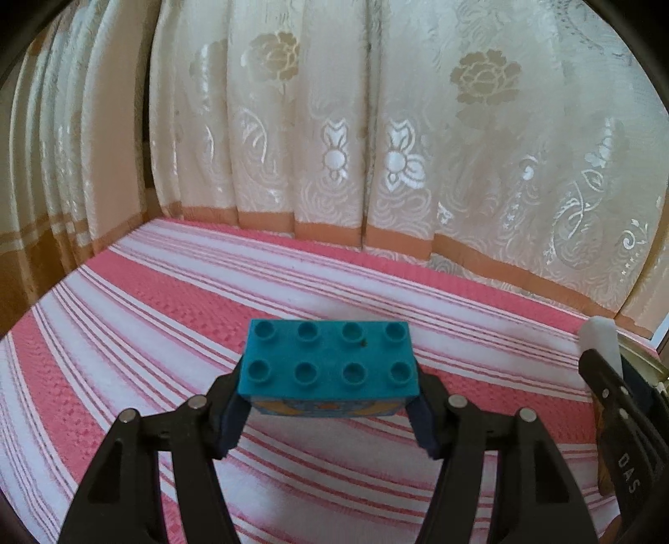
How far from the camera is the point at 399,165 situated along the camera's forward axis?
9.87 inches

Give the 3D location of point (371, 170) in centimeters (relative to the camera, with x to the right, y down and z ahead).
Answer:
(5.1, -13.5, 27.3)

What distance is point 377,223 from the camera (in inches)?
12.07

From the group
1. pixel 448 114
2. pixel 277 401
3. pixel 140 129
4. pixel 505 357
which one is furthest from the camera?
pixel 140 129

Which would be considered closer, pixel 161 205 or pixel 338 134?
pixel 338 134

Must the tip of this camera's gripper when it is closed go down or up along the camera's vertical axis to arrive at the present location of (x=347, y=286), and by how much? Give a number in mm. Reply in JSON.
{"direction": "up", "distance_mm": 34}

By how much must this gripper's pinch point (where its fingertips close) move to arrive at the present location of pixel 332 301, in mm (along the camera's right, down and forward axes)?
(5, -20, 122)

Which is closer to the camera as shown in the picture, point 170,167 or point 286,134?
point 286,134

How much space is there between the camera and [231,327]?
0.210 metres

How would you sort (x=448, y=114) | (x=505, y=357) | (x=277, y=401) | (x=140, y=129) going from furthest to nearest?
(x=140, y=129) → (x=448, y=114) → (x=505, y=357) → (x=277, y=401)

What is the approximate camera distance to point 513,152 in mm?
204

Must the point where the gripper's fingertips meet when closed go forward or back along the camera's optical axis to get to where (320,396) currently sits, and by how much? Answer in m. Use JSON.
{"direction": "back", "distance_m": 0.052}

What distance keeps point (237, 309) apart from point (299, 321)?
0.156 metres

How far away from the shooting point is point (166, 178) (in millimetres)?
362

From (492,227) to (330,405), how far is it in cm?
30.1

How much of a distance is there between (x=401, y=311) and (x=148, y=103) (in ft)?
1.771

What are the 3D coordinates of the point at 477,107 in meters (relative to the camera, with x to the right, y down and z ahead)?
(0.175, -0.209, 0.204)

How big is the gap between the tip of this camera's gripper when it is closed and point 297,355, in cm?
4.7

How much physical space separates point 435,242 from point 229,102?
342mm

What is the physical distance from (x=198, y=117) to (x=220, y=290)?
0.841 feet

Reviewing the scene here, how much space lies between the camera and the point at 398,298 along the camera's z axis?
264 millimetres

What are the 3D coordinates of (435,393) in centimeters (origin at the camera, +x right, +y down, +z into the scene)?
(3.8, 3.8, 7.9)

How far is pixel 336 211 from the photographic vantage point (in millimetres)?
314

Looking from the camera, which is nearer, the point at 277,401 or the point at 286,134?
the point at 277,401

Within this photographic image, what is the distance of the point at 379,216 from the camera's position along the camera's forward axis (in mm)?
300

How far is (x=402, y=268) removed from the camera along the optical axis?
315 millimetres

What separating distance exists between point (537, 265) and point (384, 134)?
0.277 metres
